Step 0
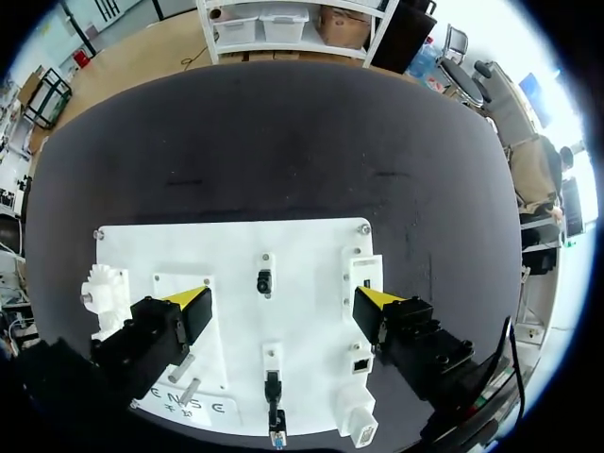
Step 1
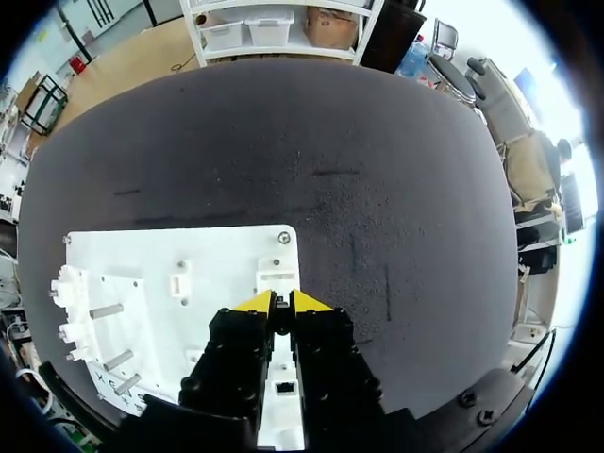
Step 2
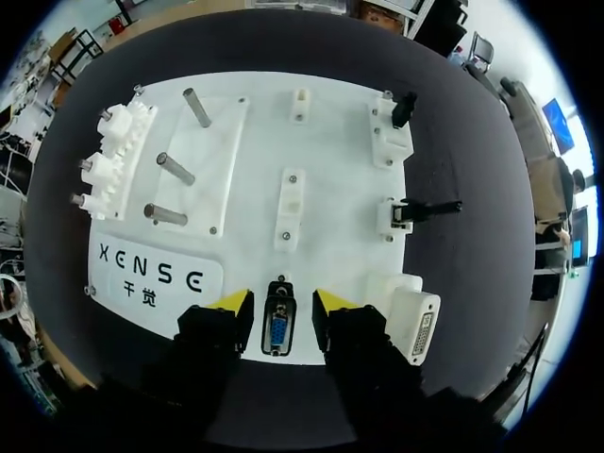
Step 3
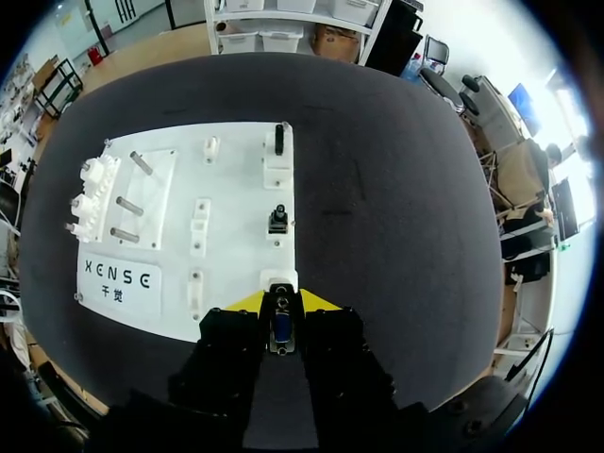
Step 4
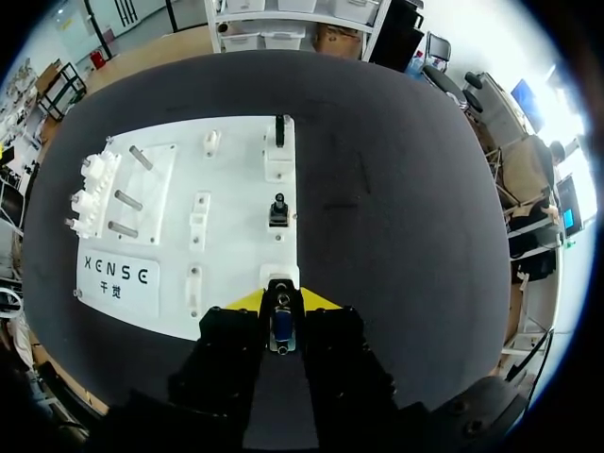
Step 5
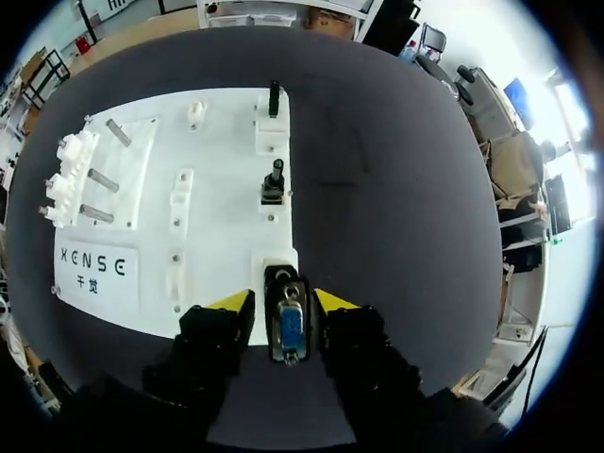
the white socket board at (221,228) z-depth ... 15.4 cm
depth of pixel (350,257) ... 17.6 cm
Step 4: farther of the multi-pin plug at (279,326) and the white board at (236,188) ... The white board
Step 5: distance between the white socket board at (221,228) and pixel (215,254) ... 2.2 cm
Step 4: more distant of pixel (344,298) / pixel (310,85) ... Pixel (310,85)
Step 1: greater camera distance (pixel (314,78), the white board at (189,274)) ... Pixel (314,78)
